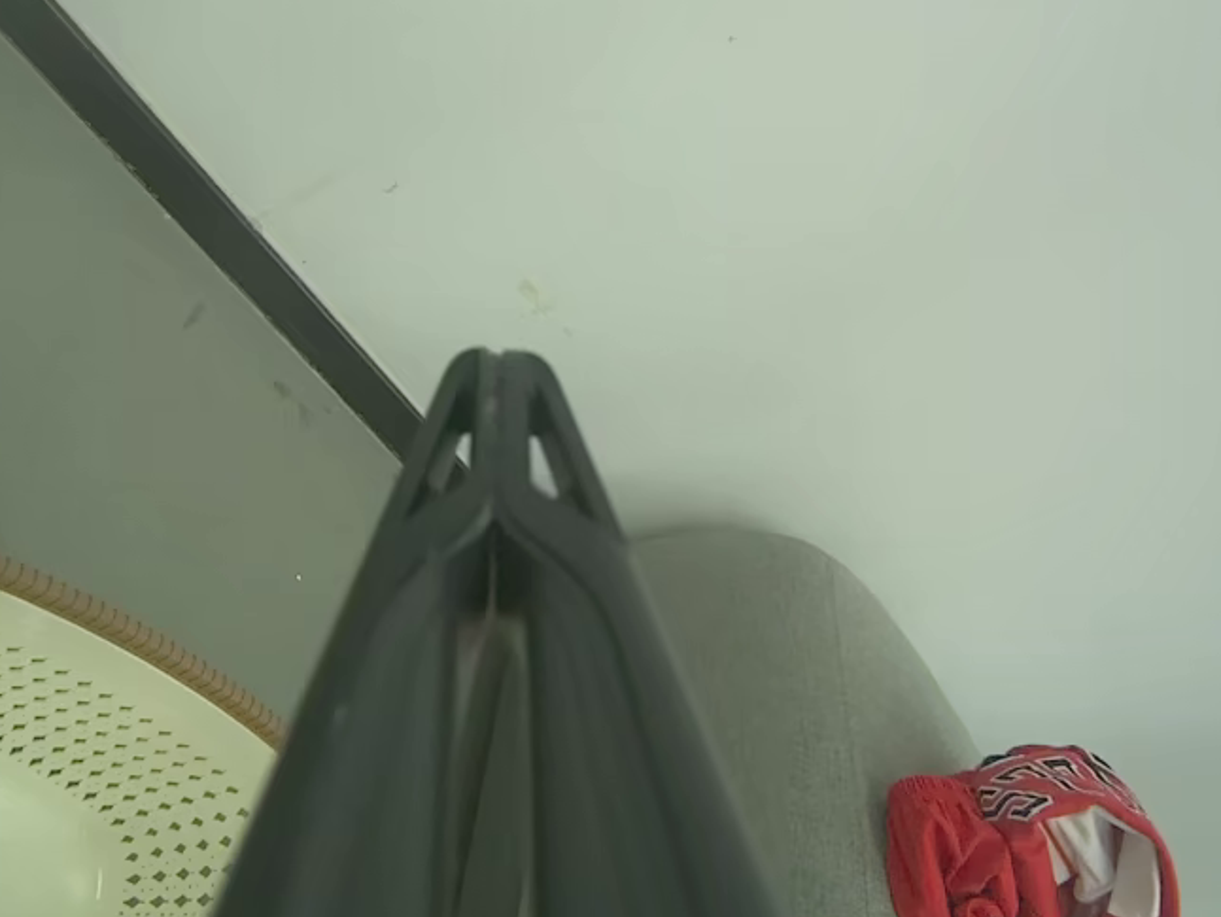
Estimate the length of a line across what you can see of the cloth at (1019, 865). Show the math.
Real size ~ 15.4 cm
Edge pixels: (889, 865), (1170, 865)
Size in pixels = 1170 - 889 = 281 px
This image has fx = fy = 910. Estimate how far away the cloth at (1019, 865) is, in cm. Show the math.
Depth = focal length * real size / size in pixels = 910 * 15.4 / 281 = 49.9 cm
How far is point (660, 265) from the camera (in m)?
0.665
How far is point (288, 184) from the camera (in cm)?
68.5
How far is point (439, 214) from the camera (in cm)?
67.5
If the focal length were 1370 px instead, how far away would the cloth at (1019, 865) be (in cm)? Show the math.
Depth = focal length * real size / size in pixels = 1370 * 15.4 / 281 = 75.1 cm
